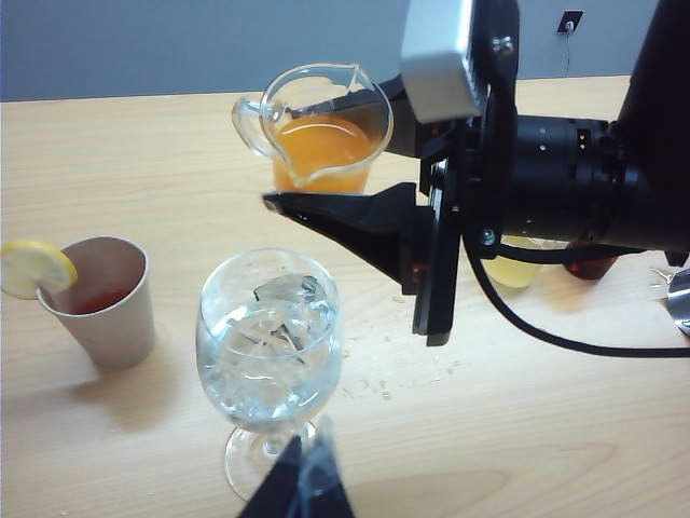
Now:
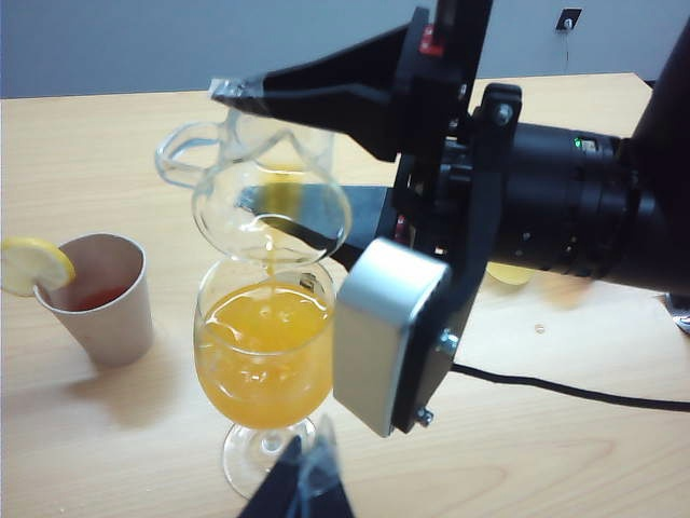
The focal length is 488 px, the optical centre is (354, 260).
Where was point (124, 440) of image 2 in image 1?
[126, 443]
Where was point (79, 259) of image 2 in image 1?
[81, 262]
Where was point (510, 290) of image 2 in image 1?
[514, 293]
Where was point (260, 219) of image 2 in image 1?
moved
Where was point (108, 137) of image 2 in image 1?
[110, 140]
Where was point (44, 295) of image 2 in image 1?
[47, 297]
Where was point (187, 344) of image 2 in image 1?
[188, 347]
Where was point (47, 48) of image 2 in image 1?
[49, 49]
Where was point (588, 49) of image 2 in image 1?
[588, 51]
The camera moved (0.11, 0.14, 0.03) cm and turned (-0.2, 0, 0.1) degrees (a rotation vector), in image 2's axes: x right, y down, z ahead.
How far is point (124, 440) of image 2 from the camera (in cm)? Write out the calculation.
In image 1: (126, 443)
Lens distortion: small
Corrected for the turn = (126, 443) rotated by (0.2, 0, -0.1) degrees = (127, 441)
Shift in x = 127 - 124 = 3 px, too small to triangulate
Depth by eye: about 37.0 cm
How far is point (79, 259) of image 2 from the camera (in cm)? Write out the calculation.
In image 1: (81, 262)
Lens distortion: small
Corrected for the turn = (81, 262) rotated by (0.2, 0, -0.1) degrees = (81, 261)
Shift in x = 81 - 79 = 2 px, too small to triangulate
Depth by eye: about 37.6 cm
